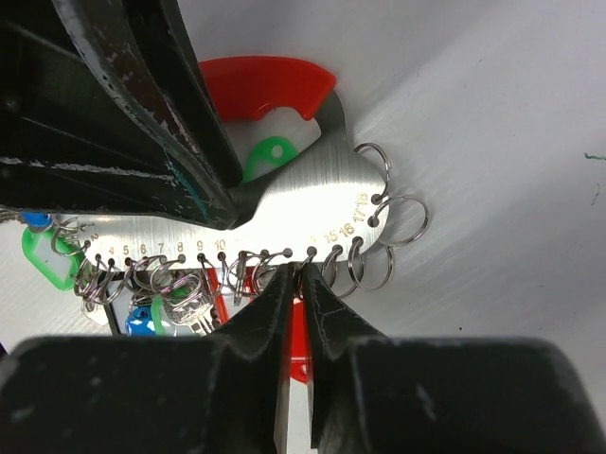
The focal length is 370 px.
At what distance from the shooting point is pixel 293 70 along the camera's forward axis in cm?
15.1

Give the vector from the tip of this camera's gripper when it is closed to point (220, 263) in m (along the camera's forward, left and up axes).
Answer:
(0.018, 0.036, 0.001)

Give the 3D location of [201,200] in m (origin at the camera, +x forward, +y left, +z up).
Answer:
(0.134, 0.037, 0.010)

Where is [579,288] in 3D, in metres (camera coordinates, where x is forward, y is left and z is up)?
(0.133, -0.101, -0.022)

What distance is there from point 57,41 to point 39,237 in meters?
0.165

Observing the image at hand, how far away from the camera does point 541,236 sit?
0.443 ft

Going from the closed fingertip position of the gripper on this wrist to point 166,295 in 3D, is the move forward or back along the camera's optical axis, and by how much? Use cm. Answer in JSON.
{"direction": "forward", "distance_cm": 3.2}

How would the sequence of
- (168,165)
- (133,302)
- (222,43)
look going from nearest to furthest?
1. (168,165)
2. (222,43)
3. (133,302)

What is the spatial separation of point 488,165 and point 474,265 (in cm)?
3.8

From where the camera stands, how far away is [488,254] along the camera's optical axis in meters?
0.141

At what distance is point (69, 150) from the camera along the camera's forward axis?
0.346ft

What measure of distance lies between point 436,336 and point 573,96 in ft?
0.331

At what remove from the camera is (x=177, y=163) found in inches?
4.54

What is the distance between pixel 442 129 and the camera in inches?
5.50

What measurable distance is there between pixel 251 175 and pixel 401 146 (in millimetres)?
65

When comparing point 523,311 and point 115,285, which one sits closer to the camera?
point 523,311

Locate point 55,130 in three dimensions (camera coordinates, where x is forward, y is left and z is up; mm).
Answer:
(102, 69, 27)

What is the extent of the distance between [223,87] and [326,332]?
0.121 metres

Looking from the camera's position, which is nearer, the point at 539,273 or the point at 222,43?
the point at 539,273

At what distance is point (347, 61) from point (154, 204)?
9.3 cm

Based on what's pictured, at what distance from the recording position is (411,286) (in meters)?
0.152

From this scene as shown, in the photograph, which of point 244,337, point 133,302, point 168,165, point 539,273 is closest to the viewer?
point 244,337

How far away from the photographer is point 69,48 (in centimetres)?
8.1

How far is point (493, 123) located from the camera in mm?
134

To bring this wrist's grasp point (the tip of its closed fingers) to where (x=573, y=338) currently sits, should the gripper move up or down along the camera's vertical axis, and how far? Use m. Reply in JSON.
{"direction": "down", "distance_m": 0.024}

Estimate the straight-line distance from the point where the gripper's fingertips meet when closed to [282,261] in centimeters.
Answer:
1.4

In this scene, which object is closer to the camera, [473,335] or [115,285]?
[473,335]
